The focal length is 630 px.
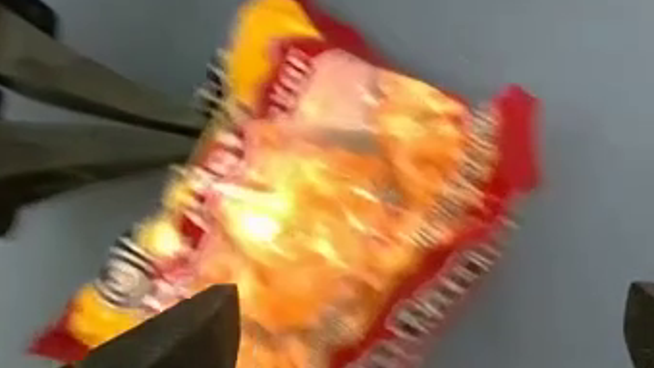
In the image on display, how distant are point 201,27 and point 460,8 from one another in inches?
3.63

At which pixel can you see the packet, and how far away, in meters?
(336, 234), 0.123 meters

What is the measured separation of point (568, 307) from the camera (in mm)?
136

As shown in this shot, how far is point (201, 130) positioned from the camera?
0.17 m

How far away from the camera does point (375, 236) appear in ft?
0.40

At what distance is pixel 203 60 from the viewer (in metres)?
0.21

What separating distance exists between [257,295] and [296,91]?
4.5 centimetres

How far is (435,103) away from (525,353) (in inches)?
2.45

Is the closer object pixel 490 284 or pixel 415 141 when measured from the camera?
pixel 415 141

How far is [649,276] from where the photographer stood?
12.7 cm

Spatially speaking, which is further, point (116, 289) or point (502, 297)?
point (116, 289)

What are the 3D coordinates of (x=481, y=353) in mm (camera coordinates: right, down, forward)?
(37, 40, 145)

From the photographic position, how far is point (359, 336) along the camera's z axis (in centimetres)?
12.3

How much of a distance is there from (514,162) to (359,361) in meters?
0.05

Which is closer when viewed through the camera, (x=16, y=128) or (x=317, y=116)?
(x=317, y=116)

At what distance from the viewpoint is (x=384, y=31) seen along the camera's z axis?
0.17 meters

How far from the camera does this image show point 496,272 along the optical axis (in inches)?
5.75

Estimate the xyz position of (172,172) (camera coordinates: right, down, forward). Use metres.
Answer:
(-0.049, -0.004, 0.209)
